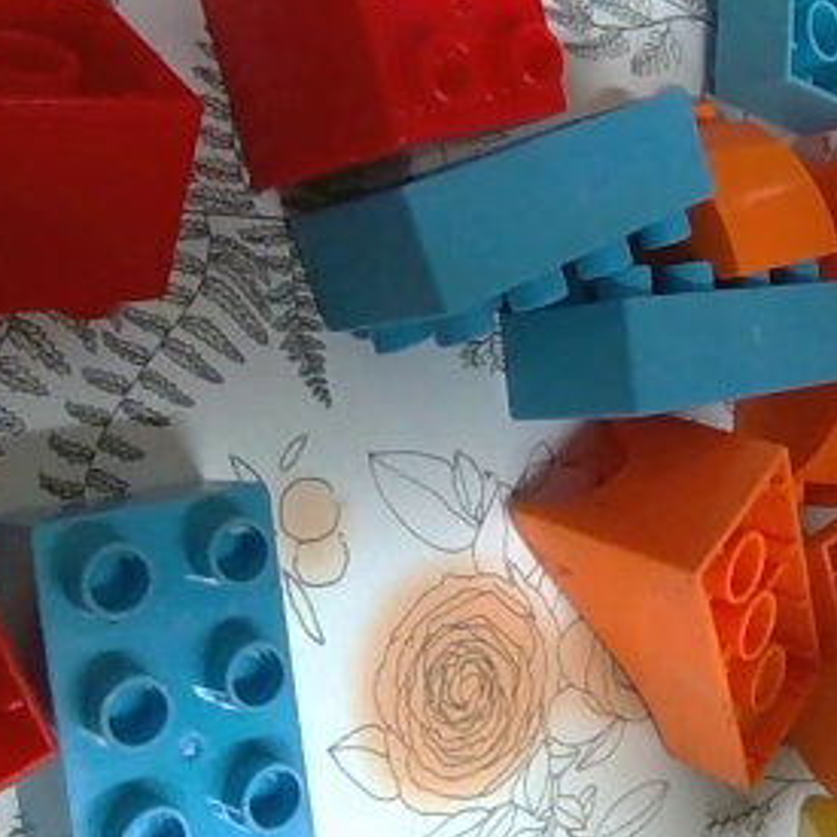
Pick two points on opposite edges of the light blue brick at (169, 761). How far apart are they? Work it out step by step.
Physical span ≈ 3.2 cm
Edges: (40, 781), (299, 742)
Span in the image = sqrt((299 - 40)^2 + (781 - 742)^2) = 262 px
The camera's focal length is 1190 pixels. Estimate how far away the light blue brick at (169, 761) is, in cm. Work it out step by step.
Distance = focal length * physical span / span in the image = 1190 * 3.2 / 262 = 14.5 cm
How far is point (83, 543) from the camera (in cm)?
14.0
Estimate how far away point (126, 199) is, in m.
0.143
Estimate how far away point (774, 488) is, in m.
0.207
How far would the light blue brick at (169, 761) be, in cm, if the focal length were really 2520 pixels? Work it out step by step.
Distance = focal length * physical span / span in the image = 2520 * 3.2 / 262 = 30.8 cm
